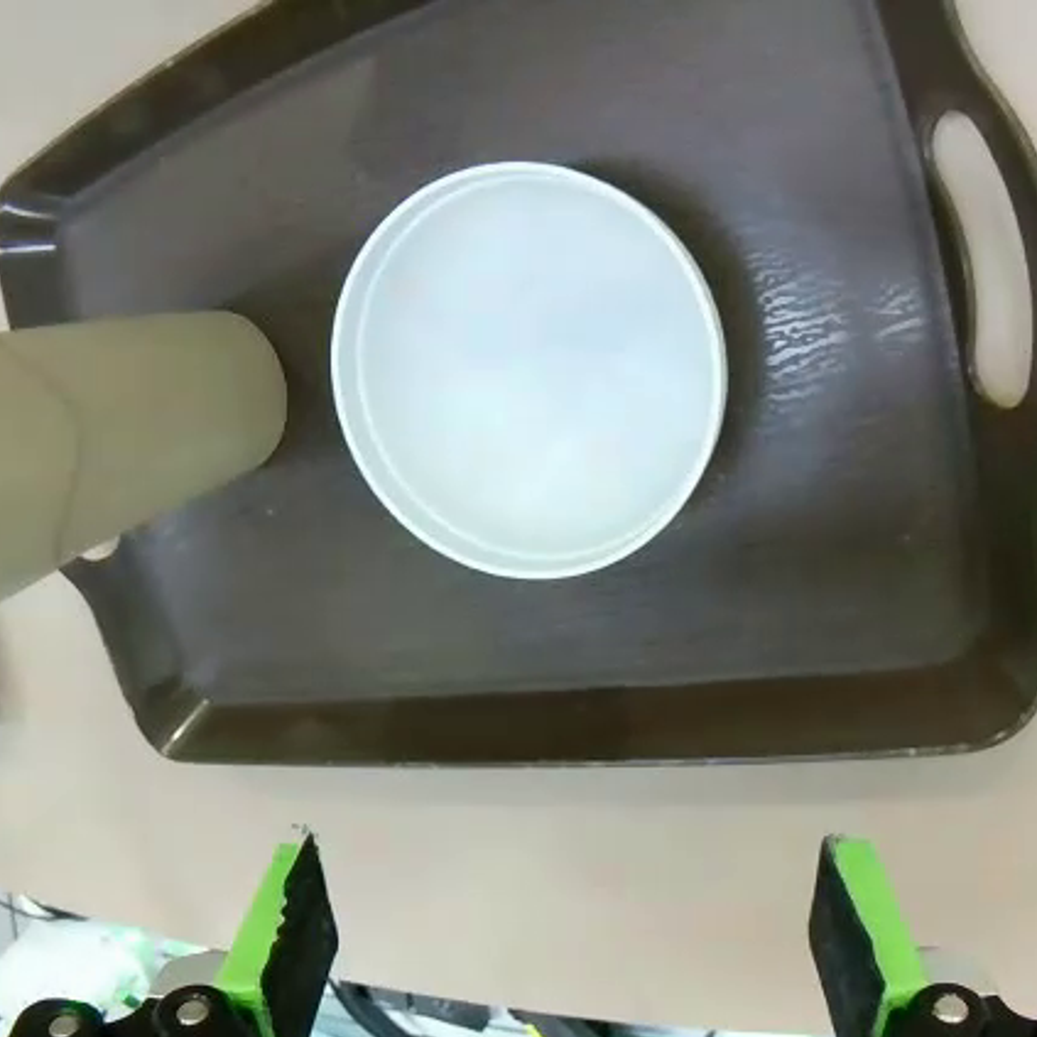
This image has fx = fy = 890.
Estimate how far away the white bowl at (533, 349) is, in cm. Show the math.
Real span ≈ 11.7 cm
Edges: (528, 165), (528, 577)
Span in pixels = 577 − 165 = 412 px
Depth = focal length × real span ÷ span in pixels = 890 × 11.7 ÷ 412 = 25.3 cm
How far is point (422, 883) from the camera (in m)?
0.402
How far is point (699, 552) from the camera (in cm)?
29.0
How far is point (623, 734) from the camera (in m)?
0.309
